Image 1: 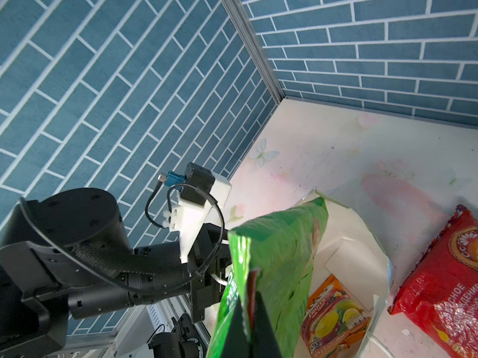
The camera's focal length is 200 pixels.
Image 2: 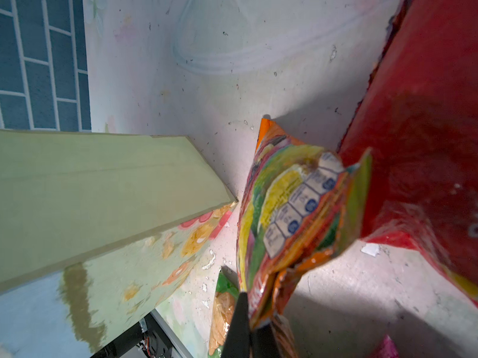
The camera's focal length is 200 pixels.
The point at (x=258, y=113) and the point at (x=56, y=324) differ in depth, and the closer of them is the point at (x=56, y=324).
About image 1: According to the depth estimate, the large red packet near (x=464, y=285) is 0.273 metres from the camera.
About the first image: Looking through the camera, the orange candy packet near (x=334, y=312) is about 0.336 metres away.
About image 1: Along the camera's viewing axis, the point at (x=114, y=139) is 0.509 metres out.
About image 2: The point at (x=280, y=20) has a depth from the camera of 0.168 metres.
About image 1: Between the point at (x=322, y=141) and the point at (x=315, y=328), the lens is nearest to the point at (x=315, y=328).
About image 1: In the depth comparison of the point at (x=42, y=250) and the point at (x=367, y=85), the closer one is the point at (x=42, y=250).
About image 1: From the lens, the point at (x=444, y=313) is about 0.274 metres away.
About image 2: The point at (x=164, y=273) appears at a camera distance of 0.209 metres.
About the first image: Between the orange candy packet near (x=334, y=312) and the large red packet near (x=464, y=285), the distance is 0.186 metres.
